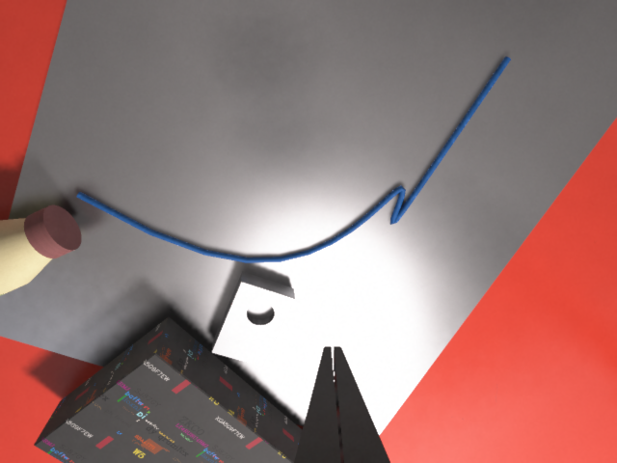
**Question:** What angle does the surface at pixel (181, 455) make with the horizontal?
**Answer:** 0 deg

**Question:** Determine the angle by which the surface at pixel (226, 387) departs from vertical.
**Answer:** 0 deg

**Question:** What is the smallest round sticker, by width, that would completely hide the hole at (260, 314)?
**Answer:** 2.0 cm

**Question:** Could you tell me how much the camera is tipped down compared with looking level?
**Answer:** 66 deg

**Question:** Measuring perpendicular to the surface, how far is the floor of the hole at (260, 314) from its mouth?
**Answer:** 0.8 cm

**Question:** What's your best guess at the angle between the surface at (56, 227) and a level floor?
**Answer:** 90 deg

